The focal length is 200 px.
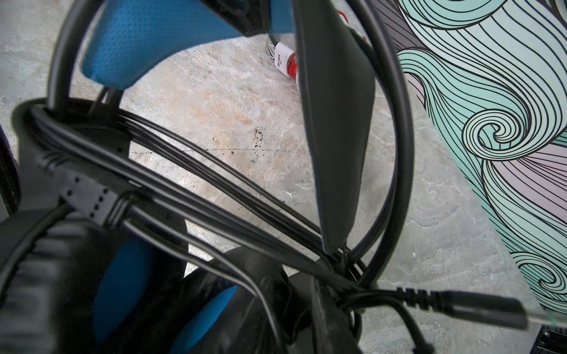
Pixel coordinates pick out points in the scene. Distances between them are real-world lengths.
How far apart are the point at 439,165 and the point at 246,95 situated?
0.458m

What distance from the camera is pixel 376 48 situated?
0.244 ft

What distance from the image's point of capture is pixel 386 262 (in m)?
0.101

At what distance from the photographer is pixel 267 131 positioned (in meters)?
0.353

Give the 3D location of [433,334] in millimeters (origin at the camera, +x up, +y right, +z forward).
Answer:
(-274, 256, 361)

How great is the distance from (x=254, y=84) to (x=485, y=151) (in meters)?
0.529

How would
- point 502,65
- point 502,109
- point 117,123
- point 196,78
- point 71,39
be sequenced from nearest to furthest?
point 71,39 → point 117,123 → point 196,78 → point 502,65 → point 502,109

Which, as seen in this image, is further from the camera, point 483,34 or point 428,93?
point 428,93

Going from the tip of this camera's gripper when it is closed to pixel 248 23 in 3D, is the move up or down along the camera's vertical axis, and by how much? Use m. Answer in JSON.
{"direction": "up", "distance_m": 0.118}

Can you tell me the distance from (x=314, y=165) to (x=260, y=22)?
2.99 inches

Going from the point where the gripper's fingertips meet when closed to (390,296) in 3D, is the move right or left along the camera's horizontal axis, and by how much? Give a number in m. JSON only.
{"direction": "right", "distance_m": 0.045}

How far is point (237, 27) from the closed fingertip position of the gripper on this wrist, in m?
0.119

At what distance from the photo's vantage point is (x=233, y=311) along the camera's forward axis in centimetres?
7.0

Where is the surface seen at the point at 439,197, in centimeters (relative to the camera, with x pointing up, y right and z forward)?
(-4.8, 33.0, 44.7)

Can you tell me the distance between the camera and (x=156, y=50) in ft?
0.300

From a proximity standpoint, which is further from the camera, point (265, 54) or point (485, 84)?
point (485, 84)

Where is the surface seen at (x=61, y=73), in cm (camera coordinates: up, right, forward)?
(3.9, -9.5, 8.3)

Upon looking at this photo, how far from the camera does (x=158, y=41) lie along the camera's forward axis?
0.292 feet

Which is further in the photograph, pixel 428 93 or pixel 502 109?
pixel 428 93

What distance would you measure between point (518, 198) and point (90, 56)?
69.2cm

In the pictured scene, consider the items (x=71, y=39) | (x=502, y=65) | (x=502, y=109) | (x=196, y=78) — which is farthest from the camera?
(x=502, y=109)

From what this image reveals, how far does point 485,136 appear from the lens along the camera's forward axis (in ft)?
1.463

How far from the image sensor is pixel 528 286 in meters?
0.472

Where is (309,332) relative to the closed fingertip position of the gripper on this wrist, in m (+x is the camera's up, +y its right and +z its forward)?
(-0.017, 0.009, -0.004)

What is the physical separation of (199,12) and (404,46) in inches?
22.88

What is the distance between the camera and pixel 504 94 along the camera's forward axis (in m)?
0.397
